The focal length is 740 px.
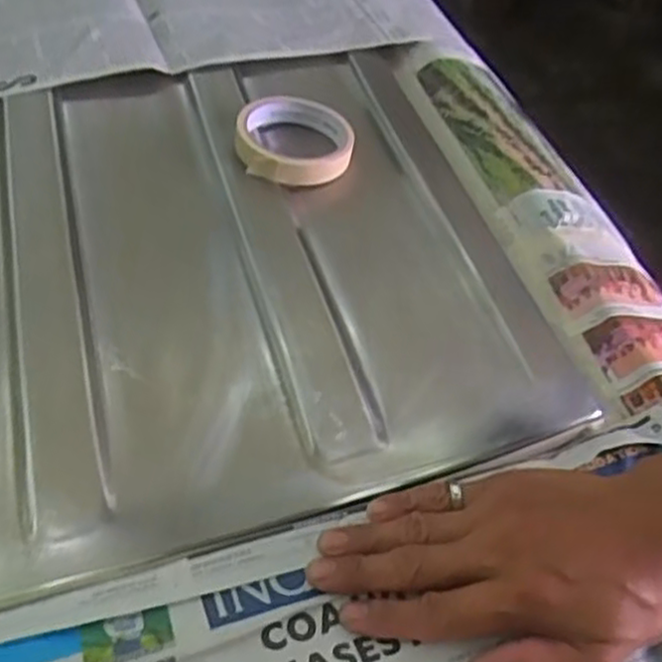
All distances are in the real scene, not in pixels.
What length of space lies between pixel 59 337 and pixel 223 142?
22.1cm

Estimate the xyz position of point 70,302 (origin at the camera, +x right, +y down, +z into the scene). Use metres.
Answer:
(-0.168, -0.018, 0.473)

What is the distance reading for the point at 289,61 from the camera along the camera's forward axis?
686 millimetres

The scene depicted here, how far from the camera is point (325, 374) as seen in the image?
1.464ft

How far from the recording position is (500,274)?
54.2cm

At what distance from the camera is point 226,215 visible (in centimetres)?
54.7

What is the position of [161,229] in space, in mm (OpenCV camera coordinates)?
(-121, -72, 527)

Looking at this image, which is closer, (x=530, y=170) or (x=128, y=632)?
(x=128, y=632)

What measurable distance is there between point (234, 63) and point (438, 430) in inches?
16.17

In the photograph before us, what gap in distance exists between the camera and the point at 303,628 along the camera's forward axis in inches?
13.83

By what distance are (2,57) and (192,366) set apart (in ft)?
1.278

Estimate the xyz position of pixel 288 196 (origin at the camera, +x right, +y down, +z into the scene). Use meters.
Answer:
(-0.033, -0.102, 0.567)

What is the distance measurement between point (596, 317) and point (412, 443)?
17.3 centimetres

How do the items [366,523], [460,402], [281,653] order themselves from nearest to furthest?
[281,653], [366,523], [460,402]

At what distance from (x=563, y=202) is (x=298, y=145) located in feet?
0.711

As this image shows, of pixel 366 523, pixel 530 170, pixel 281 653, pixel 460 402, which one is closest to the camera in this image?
pixel 281 653

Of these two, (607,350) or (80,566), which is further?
(607,350)

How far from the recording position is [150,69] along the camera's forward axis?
0.647 metres

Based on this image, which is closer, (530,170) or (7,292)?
(7,292)

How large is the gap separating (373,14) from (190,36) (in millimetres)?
198

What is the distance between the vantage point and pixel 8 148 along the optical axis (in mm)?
571

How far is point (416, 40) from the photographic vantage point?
0.740m

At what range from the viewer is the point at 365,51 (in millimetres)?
713
